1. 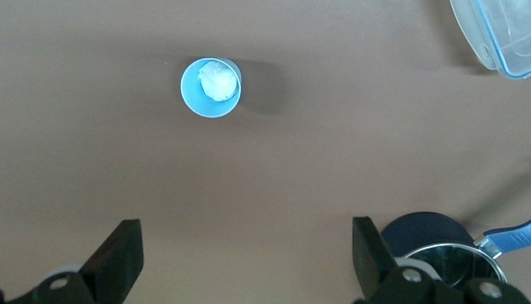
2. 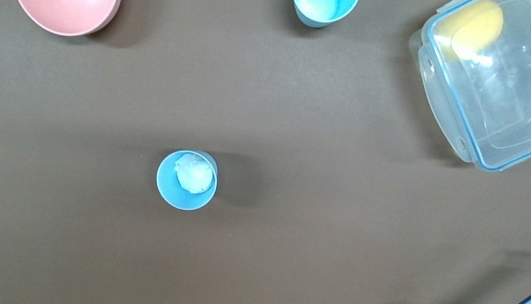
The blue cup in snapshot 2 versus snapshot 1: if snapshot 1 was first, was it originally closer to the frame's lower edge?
No

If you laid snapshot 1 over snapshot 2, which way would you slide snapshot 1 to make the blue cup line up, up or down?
Down

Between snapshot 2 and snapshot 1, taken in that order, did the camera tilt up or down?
Down

